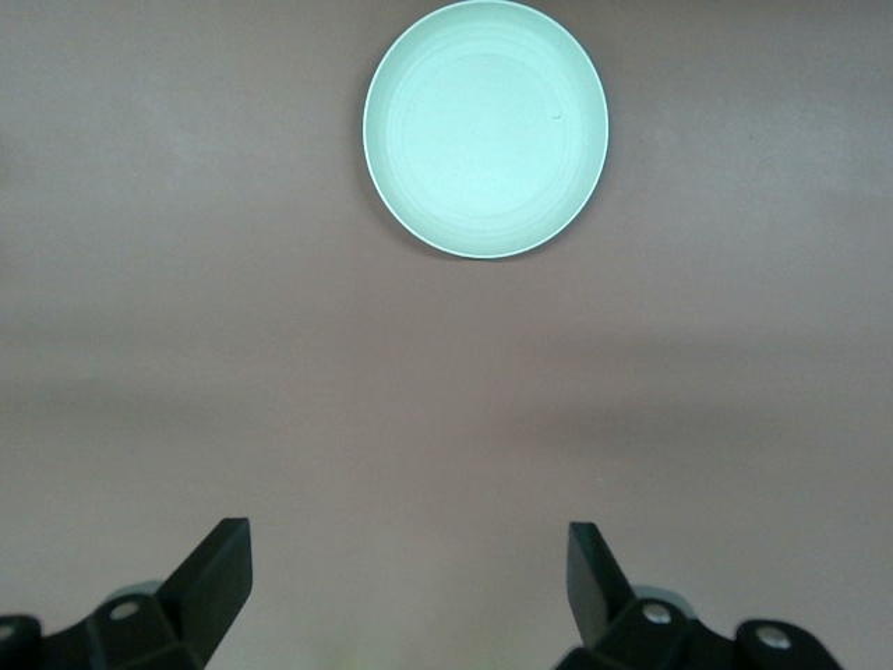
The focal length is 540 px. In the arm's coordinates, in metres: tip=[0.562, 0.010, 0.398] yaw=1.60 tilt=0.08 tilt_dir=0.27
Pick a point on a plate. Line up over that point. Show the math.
Plate: pixel (484, 117)
Spot straight below the gripper: (428, 322)
Gap right in the image ≈ 0.058 m
Gap up in the image ≈ 0.196 m
Image right, in the arm's axes = (cos(yaw), sin(yaw)) = (cos(1.60), sin(1.60)) = (-0.029, 1.000)
Image up, in the arm's axes = (-sin(yaw), cos(yaw)) = (-1.000, -0.029)
Move = gap right × image right + gap up × image up = 0.058 × (-0.029, 1.000) + 0.196 × (-1.000, -0.029) = (-0.198, 0.052) m
Goal = tip + move = (0.562, 0.010) + (-0.198, 0.052) = (0.364, 0.062) m
Length of the move = √((-0.198)² + 0.052²) = 0.205 m
Lined up before moving (within 0.02 m)? 0.205 ≥ 0.02, so no
